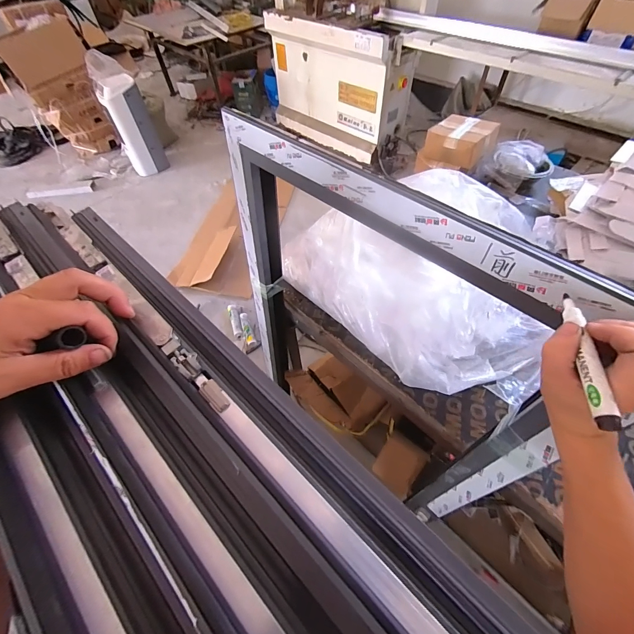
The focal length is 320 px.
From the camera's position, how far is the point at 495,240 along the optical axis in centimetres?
33.5

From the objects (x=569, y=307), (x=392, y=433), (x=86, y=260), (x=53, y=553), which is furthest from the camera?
(x=392, y=433)

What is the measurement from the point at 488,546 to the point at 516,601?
155 millimetres

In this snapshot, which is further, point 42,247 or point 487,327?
point 487,327

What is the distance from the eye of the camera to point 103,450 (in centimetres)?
21.6

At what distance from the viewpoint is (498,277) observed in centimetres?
35.2

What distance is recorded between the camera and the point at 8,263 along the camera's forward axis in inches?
13.27

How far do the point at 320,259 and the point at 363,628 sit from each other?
0.76 m

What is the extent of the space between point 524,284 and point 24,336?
44.7 cm

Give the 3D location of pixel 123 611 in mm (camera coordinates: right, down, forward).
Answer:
(-109, 166, 178)

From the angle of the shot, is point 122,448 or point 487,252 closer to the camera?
point 122,448

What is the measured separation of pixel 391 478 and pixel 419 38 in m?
2.68

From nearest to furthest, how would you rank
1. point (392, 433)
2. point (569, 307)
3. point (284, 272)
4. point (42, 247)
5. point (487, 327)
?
point (569, 307) → point (42, 247) → point (487, 327) → point (284, 272) → point (392, 433)

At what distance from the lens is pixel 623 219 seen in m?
0.88

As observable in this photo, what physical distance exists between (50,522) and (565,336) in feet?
1.35

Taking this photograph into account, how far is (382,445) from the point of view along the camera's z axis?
3.973 feet

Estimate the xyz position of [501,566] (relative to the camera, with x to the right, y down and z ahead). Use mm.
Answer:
(659, 891, 1133)

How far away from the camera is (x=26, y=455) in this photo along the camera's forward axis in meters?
0.23

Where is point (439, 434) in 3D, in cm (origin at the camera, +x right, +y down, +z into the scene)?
(27.8, 26.5, 71.7)

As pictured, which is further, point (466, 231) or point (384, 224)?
point (384, 224)

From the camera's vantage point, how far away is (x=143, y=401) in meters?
0.26

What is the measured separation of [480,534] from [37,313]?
5.001 feet

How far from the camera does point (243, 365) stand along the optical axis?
0.897 ft
